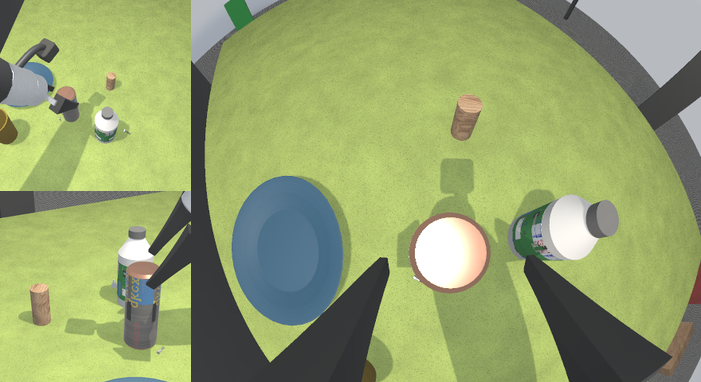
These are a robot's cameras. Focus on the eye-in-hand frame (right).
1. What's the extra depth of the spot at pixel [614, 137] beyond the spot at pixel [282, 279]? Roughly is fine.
I'd say 6 in.
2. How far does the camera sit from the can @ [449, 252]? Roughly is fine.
Approximately 5 in.
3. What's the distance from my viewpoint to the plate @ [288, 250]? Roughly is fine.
It's 9 in away.
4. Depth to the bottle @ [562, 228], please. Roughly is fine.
Maybe 6 in.
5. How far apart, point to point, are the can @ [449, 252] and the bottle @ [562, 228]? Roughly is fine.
Roughly 4 in in a straight line.
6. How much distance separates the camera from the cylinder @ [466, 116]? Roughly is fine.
It's roughly 10 in from the lens.
